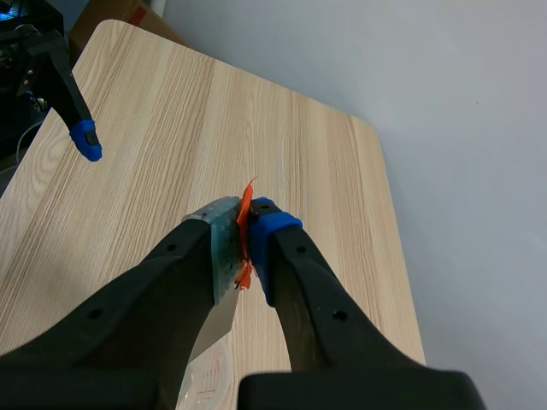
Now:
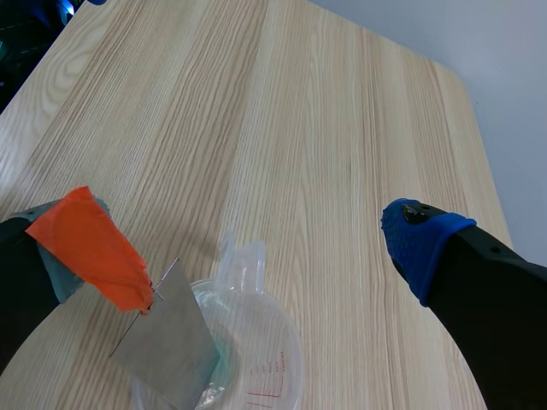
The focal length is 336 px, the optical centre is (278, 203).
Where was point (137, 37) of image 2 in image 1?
[104, 119]
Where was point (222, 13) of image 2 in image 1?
[174, 90]
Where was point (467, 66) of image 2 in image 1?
[377, 119]
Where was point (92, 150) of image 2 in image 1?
[74, 220]
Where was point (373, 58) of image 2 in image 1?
[300, 118]
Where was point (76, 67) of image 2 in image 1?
[57, 151]
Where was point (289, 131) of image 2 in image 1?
[229, 190]
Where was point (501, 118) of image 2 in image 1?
[406, 160]
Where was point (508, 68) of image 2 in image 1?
[407, 124]
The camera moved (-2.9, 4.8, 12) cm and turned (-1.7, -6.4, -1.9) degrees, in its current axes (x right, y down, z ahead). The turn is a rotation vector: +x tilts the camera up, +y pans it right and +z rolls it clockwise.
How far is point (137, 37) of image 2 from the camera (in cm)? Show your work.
In image 1: (104, 119)
Lens distortion: small
Without the rotation = (104, 119) rotated by (1.7, 6.4, 1.9) degrees = (151, 108)
Disparity in y = 108 - 37 = 71 px
Pixels from centre = 108 - 203 = -95 px
Depth = (focal length * move down - pixels from centre * move ahead) / disparity = (336 * 4.8 - (-95) * 12) / 71 = (1612.8 - (-1140)) / 71 = 2752.8 / 71 = 38.8 cm
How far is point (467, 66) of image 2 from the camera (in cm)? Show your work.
In image 1: (377, 119)
Lens distortion: small
Without the rotation = (377, 119) rotated by (1.7, 6.4, 1.9) degrees = (423, 109)
Disparity in x = 423 - 467 = -44 px
Pixels from centre = 423 - 278 = 145 px
Depth = (focal length * move right - pixels from centre * move ahead) / disparity = (336 * (-2.9) - 145 * 12) / (-44) = (-974.4 - 1740) / (-44) = -2714.4 / (-44) = 61.7 cm
